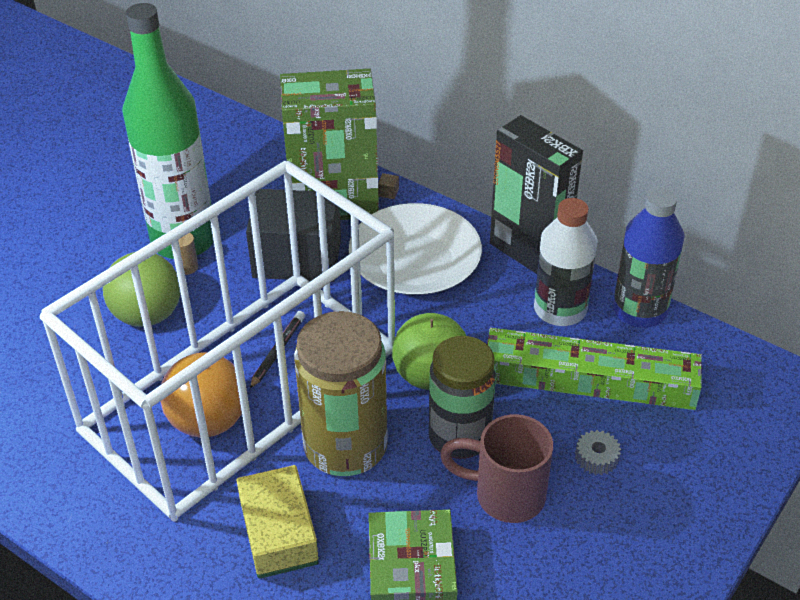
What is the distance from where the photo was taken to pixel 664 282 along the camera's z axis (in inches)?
48.96

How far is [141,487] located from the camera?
1133 mm

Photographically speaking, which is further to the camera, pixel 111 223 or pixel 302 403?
pixel 111 223

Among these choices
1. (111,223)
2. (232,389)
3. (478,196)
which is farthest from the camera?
(478,196)

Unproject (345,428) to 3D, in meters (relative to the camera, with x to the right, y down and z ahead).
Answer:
(-0.050, 0.117, 1.095)

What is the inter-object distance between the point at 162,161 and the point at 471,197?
28.55 inches

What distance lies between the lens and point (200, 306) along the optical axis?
4.314 feet

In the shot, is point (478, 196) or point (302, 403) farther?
point (478, 196)

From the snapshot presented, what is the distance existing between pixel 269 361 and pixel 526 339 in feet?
0.875

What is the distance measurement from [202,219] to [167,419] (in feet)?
0.681

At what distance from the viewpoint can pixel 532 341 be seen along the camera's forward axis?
122.6cm

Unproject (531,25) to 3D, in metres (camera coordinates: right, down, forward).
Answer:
(0.177, -0.369, 1.613)

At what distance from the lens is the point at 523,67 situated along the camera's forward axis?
1.667m

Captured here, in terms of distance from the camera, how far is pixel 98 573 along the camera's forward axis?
108.1 cm

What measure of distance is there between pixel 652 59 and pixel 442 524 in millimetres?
735

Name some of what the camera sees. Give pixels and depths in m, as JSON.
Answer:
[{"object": "jar", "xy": [342, 392], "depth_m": 1.059}, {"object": "box", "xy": [412, 555], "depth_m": 1.059}]

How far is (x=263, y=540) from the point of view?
1057mm

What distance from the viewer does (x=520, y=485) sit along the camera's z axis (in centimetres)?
107.4
